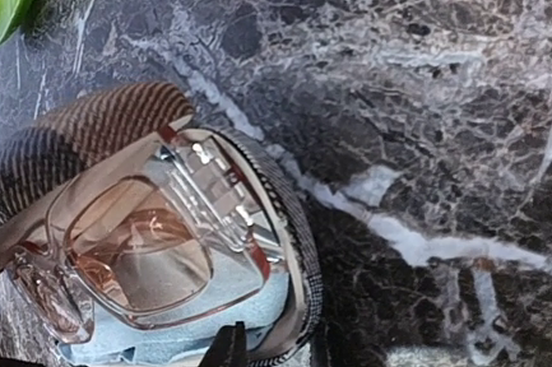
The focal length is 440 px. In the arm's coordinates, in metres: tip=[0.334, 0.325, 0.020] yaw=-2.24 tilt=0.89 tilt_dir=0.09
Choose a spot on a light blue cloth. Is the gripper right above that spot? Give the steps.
Light blue cloth: pixel (117, 343)
Where the gripper would land: (279, 342)
Gap right in the image ≈ -0.033 m
Gap up in the image ≈ -0.003 m
Image right, in the arm's axes = (cos(yaw), sin(yaw)) = (cos(-2.24), sin(-2.24)) = (-0.620, -0.784)
Image up, in the arm's axes = (-sin(yaw), cos(yaw)) = (0.784, -0.620)
Move = gap right × image right + gap up × image up = -0.033 × (-0.620, -0.784) + (-0.003) × (0.784, -0.620) = (0.018, 0.028) m
New position = tip + move = (0.334, 0.325) + (0.018, 0.028) = (0.352, 0.353) m
Length of the move = √(0.018² + 0.028²) = 0.033 m
Lined up (within 0.02 m)? 0.033 ≥ 0.02, so no
